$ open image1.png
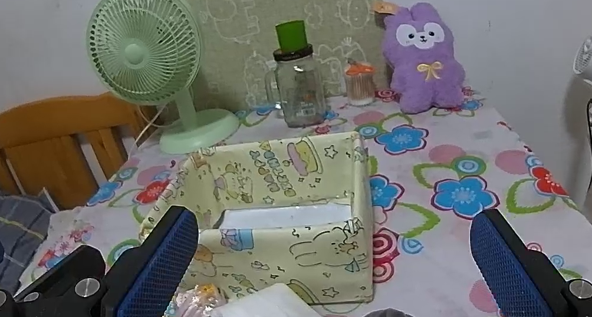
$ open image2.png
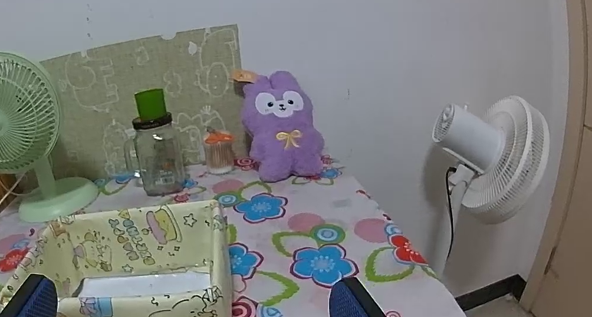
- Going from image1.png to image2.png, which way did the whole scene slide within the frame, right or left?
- left
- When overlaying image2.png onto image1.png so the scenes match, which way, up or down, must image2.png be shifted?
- up
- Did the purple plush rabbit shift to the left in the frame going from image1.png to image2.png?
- yes
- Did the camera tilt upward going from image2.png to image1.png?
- no
